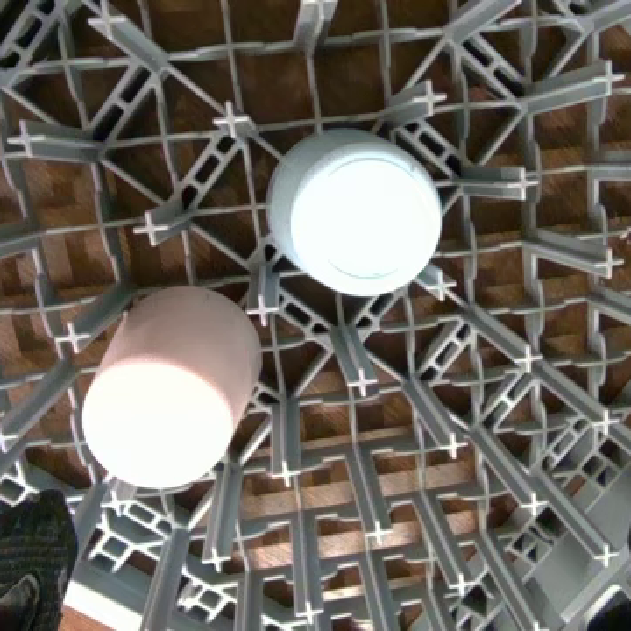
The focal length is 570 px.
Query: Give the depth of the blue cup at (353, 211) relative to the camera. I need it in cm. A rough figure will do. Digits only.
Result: 21
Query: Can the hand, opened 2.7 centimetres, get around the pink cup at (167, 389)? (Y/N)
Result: N.
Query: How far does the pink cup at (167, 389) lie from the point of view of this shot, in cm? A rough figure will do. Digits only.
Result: 22
